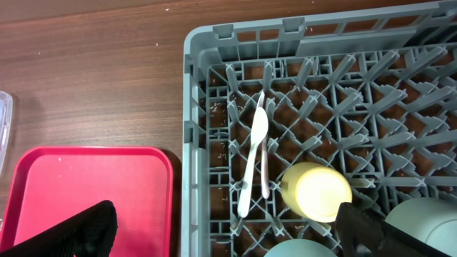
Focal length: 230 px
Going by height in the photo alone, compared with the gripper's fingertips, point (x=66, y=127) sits higher.
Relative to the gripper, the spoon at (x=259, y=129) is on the right.
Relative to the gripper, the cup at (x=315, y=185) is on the right.
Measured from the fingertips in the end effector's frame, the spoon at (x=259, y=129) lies 45 mm to the right, 66 mm down and 223 mm forward.
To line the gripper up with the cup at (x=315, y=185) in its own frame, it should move 92 mm to the right and 84 mm down.
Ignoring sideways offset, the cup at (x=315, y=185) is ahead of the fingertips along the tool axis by 123 mm.
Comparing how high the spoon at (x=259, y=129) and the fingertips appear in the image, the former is higher.
